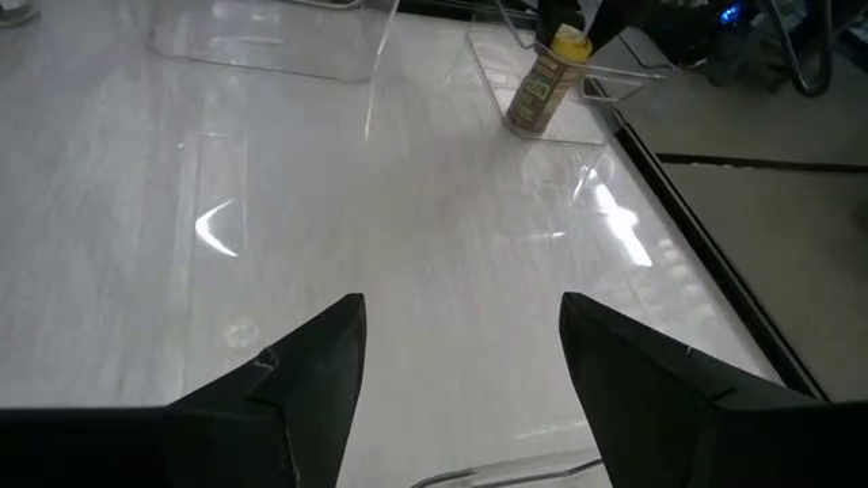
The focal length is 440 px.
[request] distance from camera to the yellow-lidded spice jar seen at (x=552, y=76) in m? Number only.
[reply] 0.447
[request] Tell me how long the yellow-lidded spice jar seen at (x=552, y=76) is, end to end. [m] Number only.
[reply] 0.117
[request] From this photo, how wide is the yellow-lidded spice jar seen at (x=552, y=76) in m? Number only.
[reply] 0.045
